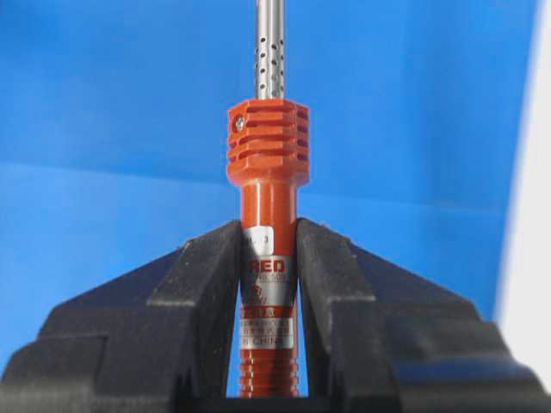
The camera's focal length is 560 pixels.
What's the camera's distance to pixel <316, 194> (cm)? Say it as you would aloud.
twenty-five centimetres
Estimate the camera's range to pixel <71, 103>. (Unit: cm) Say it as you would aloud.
twenty-eight centimetres
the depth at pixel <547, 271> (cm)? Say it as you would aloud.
twenty-three centimetres
